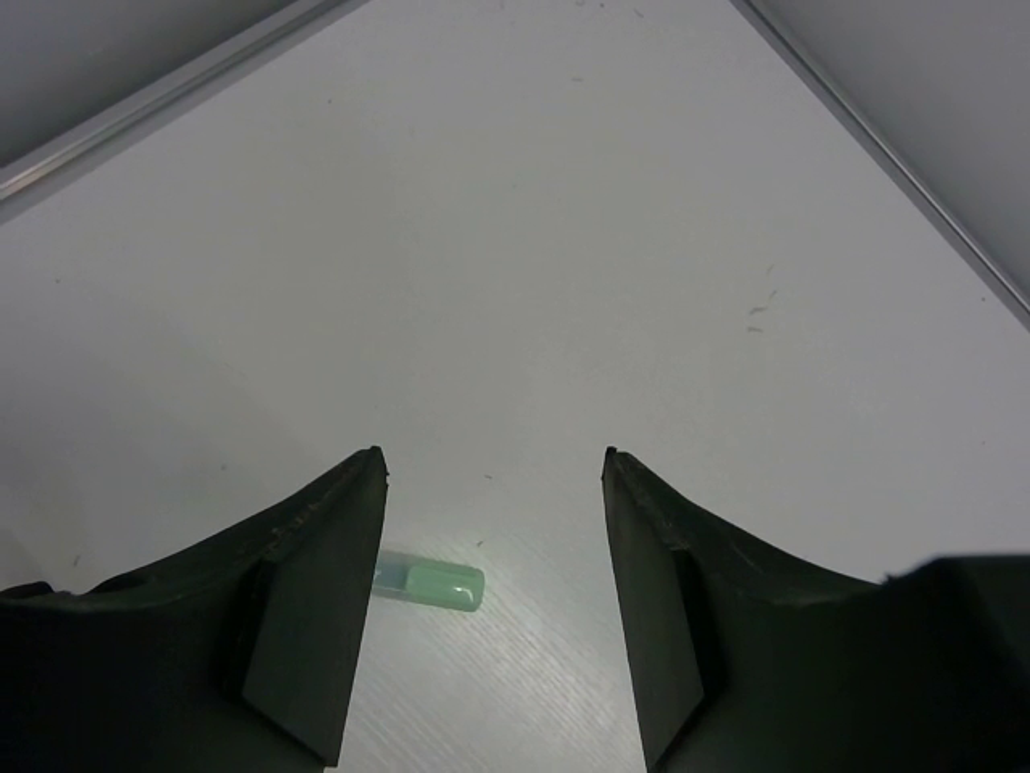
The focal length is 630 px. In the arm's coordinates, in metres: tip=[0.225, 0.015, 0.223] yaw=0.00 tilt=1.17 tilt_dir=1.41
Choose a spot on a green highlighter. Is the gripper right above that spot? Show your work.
Green highlighter: pixel (409, 578)
Spot straight below the gripper: (363, 522)
Error right in the image ≈ 0.025 m
Error up in the image ≈ -0.030 m
Image right, in the arm's axes = (cos(yaw), sin(yaw)) = (cos(0.00), sin(0.00)) = (1.000, 0.000)
Image up, in the arm's axes = (-sin(yaw), cos(yaw)) = (0.000, 1.000)
Move = error right × image right + error up × image up = 0.025 × (1.000, 0.000) + (-0.030) × (0.000, 1.000) = (0.025, -0.030) m
New position = tip + move = (0.225, 0.015) + (0.025, -0.030) = (0.250, -0.015) m
Length of the move = √(0.025² + (-0.030)²) = 0.039 m
Lined up (within 0.02 m)? 0.039 ≥ 0.02, so no
